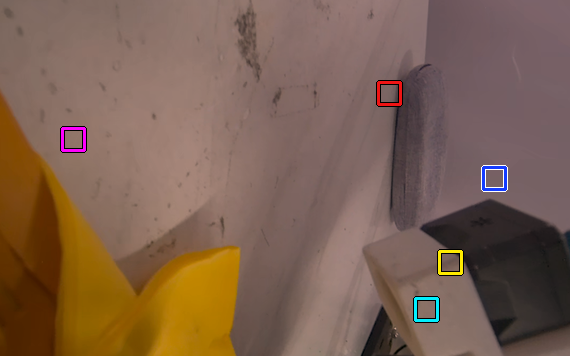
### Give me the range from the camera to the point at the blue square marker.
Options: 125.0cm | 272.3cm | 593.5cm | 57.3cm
57.3cm

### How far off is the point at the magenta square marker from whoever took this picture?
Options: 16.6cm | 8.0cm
8.0cm

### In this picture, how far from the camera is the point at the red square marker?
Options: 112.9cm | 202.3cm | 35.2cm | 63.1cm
35.2cm

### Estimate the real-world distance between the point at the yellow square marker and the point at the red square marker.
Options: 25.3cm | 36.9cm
25.3cm

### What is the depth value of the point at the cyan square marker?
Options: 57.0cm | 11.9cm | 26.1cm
11.9cm

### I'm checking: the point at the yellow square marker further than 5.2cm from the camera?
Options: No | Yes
Yes

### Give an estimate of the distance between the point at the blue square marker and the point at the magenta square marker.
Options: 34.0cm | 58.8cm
58.8cm

